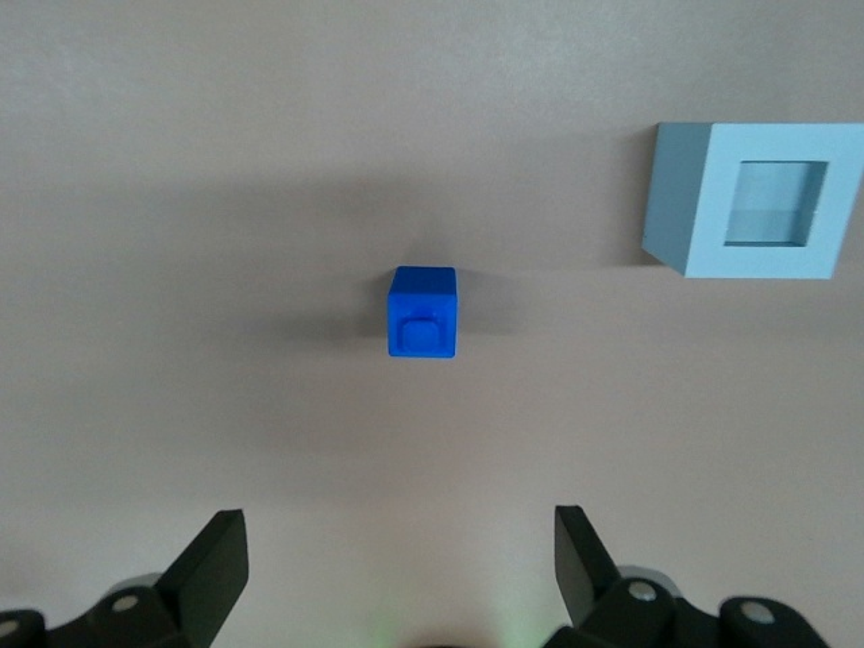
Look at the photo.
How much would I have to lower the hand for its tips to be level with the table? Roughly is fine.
I'd estimate 27 cm.
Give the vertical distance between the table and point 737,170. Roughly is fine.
It's 8 cm up.
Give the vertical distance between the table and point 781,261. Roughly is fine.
It's 8 cm up.
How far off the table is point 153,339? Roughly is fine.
Its height is 0 cm.
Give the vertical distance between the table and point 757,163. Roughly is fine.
It's 7 cm up.
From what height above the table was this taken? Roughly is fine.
The camera is at 39 cm.
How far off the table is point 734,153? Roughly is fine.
It's 8 cm up.
